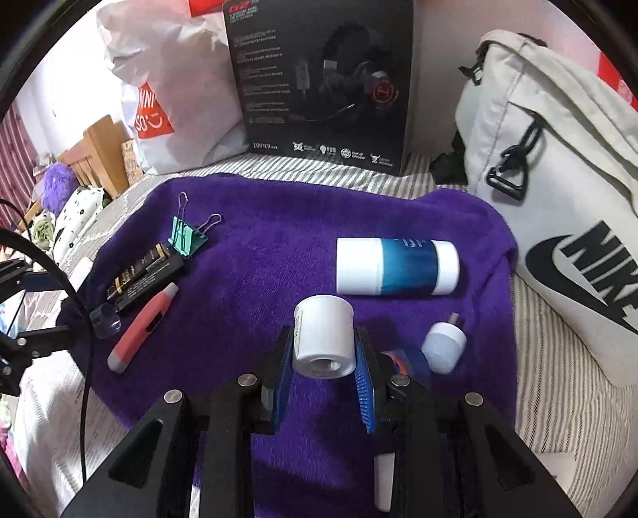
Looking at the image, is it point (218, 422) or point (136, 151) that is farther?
point (136, 151)

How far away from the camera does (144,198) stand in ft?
0.926

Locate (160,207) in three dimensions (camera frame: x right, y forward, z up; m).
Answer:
(-0.177, 0.217, 0.069)

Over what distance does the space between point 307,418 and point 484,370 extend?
0.103 metres

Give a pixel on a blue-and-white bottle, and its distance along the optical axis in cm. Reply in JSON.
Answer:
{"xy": [396, 266], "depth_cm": 13.6}

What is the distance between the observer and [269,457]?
10.2cm

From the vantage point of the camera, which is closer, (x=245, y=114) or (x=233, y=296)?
(x=233, y=296)

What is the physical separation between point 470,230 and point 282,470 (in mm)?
194

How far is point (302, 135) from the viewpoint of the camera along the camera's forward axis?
0.864ft

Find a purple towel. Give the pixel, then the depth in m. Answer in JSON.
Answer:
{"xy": [279, 247], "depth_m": 0.192}

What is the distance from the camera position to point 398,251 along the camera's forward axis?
13.8 centimetres

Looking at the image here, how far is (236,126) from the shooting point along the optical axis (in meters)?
0.285

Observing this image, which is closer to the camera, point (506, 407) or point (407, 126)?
point (506, 407)

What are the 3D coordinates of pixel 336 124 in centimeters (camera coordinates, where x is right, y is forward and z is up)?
(1.3, 23.7, 16.1)

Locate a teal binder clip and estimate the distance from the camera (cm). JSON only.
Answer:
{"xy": [186, 235], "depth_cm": 18.9}

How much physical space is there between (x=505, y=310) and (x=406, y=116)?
0.197 meters

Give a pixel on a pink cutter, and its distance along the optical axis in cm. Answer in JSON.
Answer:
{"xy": [140, 327], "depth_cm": 14.1}

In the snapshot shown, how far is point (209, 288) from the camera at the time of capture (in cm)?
17.2

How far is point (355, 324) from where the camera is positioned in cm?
14.9

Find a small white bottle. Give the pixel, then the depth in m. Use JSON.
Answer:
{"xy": [323, 343], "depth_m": 0.101}

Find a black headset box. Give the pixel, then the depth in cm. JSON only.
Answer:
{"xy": [322, 88], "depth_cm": 20.5}

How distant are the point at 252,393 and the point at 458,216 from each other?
6.67 inches

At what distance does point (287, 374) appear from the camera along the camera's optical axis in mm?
87
